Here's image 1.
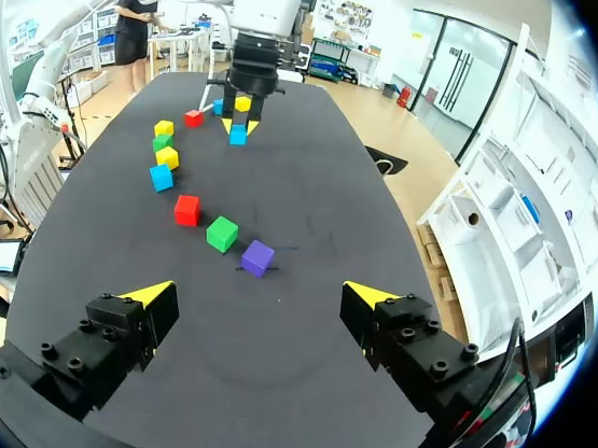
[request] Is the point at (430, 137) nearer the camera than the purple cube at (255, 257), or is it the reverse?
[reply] Should be the purple cube at (255, 257).
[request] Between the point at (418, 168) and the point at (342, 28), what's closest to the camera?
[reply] It looks like the point at (418, 168) is nearer.
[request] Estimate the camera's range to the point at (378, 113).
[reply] That's 2.94 m.
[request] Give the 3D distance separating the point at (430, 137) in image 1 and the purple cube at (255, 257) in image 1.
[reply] Roughly 3.80 m.
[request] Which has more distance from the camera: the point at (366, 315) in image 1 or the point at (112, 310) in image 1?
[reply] Looks like the point at (366, 315) in image 1.
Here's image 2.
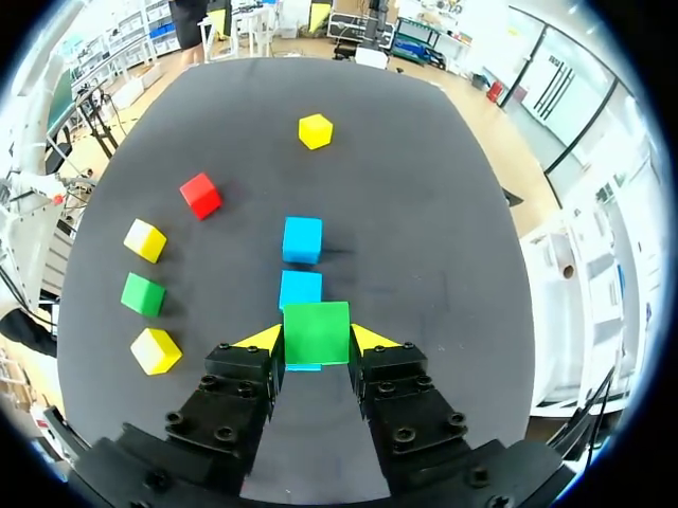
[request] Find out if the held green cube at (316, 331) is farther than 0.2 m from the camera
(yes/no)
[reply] no
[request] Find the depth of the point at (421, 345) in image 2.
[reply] It's 0.18 m away.
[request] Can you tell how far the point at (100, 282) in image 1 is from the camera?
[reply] Depth: 0.20 m.
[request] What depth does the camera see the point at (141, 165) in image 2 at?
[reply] The camera is 0.23 m from the point at (141, 165) in image 2.
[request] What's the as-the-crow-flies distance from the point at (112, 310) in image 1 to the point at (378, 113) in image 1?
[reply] About 3.54 m.
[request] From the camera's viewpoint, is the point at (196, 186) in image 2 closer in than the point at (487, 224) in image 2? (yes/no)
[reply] yes
